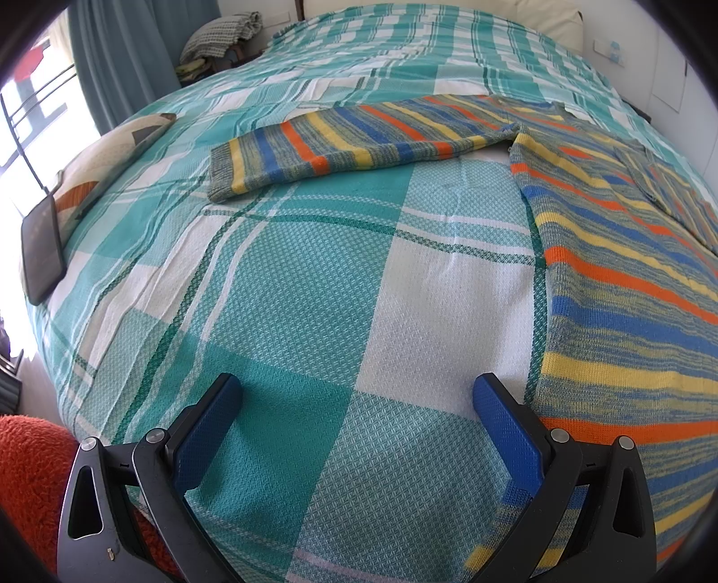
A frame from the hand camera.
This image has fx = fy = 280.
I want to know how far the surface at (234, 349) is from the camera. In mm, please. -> Approximately 110 millimetres.
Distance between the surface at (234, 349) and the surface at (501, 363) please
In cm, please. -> Approximately 10.9 centimetres.
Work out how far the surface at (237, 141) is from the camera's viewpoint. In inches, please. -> Approximately 8.5 inches.
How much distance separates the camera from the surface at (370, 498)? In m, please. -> Approximately 0.076 metres.
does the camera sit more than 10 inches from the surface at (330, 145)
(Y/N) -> N.
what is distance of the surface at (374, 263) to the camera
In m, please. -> Approximately 0.125 metres.
